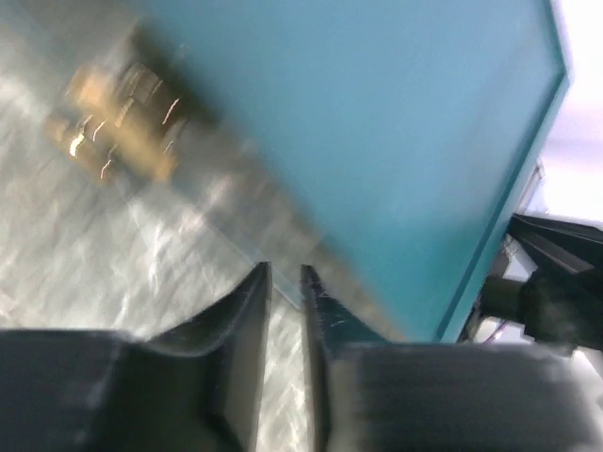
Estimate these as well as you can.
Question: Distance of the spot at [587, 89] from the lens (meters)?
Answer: about 0.53 m

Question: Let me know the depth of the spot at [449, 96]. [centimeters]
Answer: about 17 cm

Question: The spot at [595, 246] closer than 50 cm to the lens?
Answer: yes

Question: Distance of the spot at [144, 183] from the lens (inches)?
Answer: about 9 in

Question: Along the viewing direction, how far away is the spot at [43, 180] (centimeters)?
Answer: about 20 cm

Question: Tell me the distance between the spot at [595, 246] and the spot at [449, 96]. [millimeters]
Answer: about 108 mm

